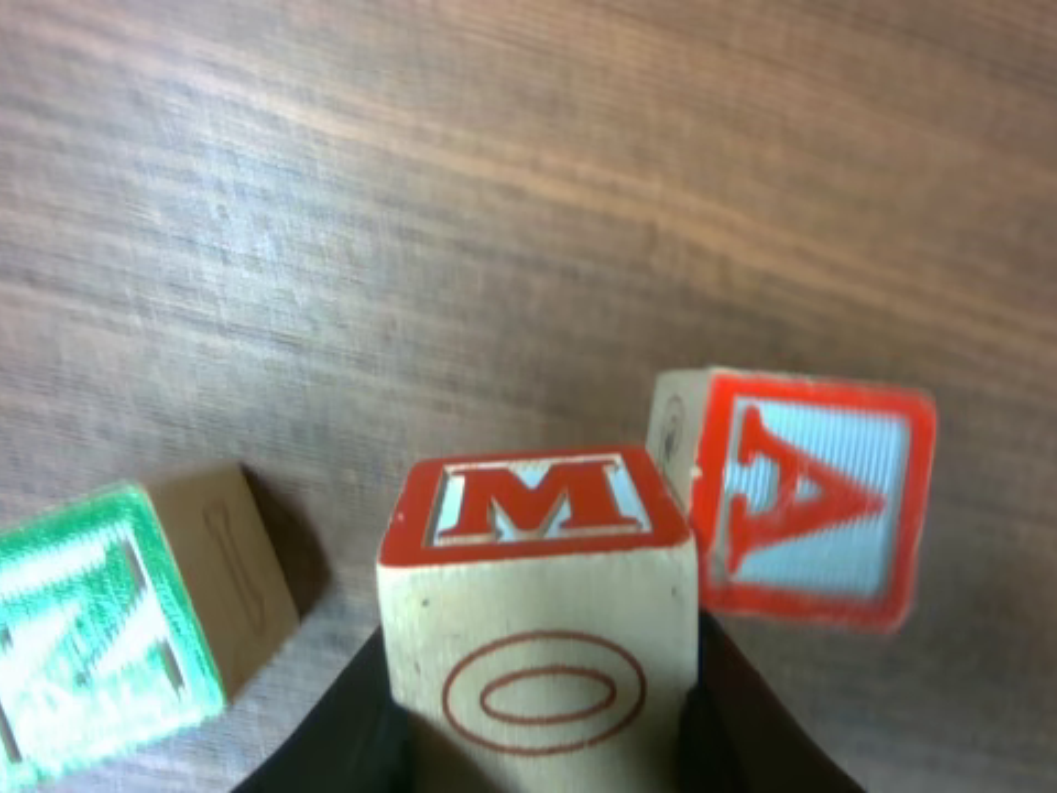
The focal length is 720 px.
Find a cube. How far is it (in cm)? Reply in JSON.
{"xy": [111, 613], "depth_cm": 8.4}
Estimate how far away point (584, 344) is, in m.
0.117
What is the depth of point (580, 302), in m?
0.117
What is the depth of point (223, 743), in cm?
11.5
